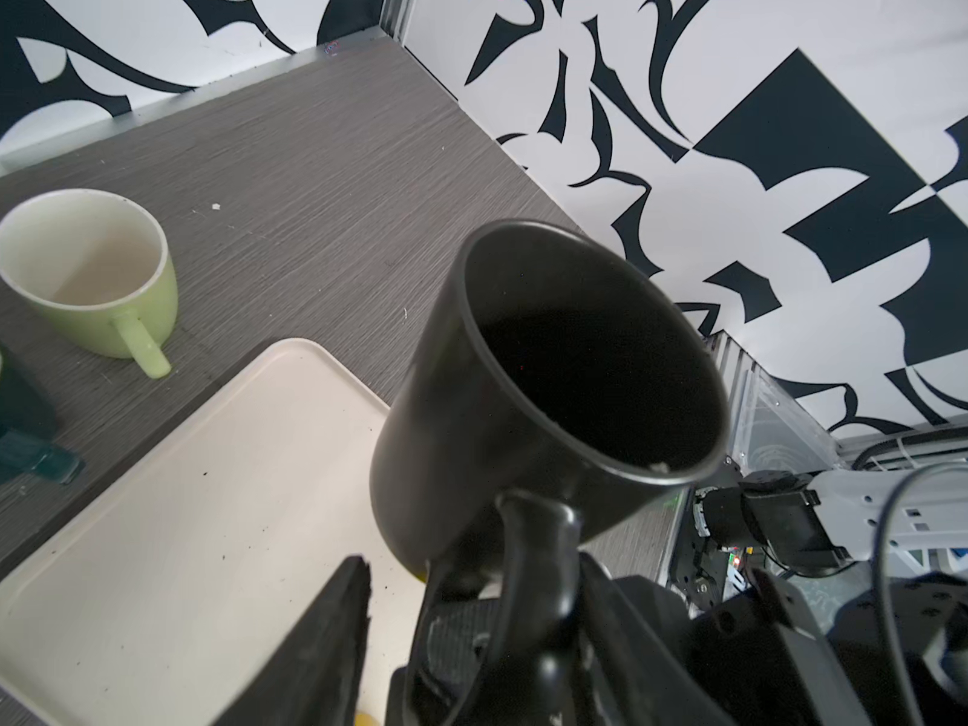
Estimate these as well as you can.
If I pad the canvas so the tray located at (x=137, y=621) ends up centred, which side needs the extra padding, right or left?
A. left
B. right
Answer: A.
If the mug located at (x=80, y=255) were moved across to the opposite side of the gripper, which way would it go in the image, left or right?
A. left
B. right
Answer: B.
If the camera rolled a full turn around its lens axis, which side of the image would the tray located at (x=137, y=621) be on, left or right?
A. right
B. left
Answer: B.
